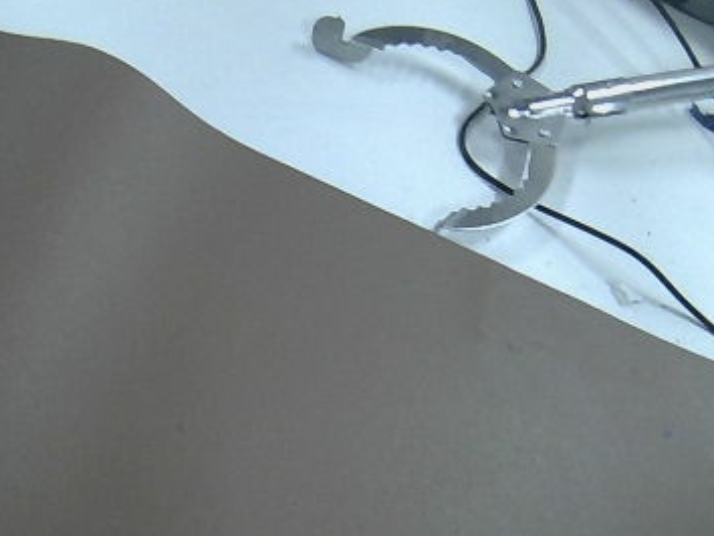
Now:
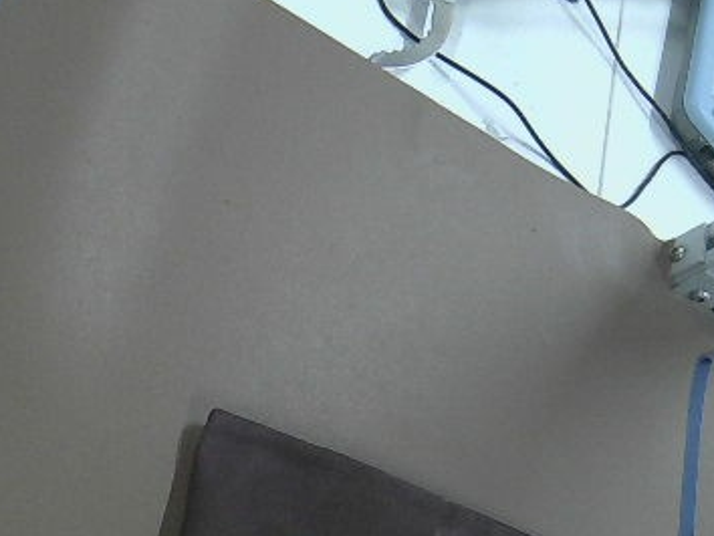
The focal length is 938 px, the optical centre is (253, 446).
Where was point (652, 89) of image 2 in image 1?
out of view
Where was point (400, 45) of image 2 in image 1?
[488, 200]
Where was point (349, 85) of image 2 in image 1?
[376, 253]
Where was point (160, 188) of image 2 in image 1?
[74, 412]
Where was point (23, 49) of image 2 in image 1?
out of view
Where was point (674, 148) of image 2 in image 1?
out of view
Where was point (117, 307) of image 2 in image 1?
out of view
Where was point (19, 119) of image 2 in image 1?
out of view
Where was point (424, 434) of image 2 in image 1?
out of view
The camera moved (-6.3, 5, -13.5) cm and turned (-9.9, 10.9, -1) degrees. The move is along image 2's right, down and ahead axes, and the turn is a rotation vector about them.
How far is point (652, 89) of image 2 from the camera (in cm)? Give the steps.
Match in image 1: out of view, so can't triangulate
Depth ≈ 73.4 cm
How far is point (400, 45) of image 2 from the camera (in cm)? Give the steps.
Match in image 1: (488, 200)
Lens distortion: small
Corrected for the turn = (488, 200) rotated by (9.9, -10.9, 1) degrees = (319, 30)
Parallax in x = 319 − 400 = -81 px
Pixels from centre = 319 − 253 = 66 px
Depth = (focal length × move right − pixels from centre × move ahead) / parallax = (938 × (-6.3) − 66 × (-13.5)) / (-81) = (-5909.4 − (-891)) / (-81) = -5018.4 / (-81) = 62.0 cm
